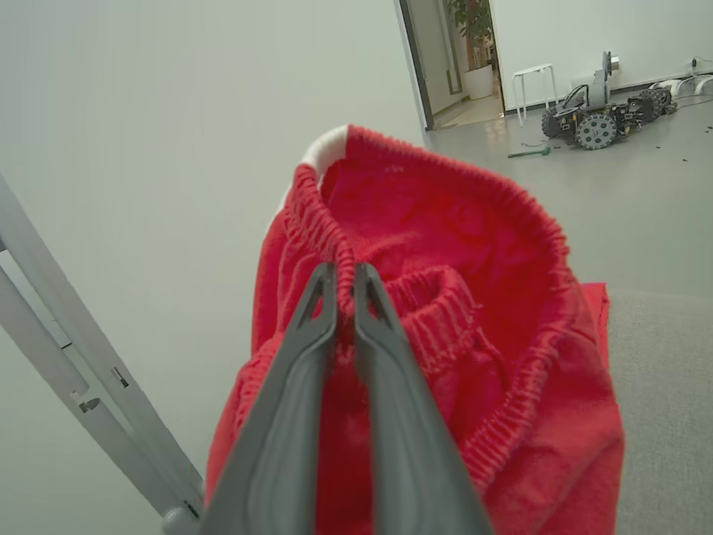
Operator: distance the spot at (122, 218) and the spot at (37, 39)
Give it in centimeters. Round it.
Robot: 23
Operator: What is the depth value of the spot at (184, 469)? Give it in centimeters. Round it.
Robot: 58
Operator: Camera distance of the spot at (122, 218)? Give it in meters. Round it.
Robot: 0.48
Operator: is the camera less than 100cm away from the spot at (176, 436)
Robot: yep
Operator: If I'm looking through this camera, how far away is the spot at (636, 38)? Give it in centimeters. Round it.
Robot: 262
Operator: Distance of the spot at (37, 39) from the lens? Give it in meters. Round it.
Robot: 0.39
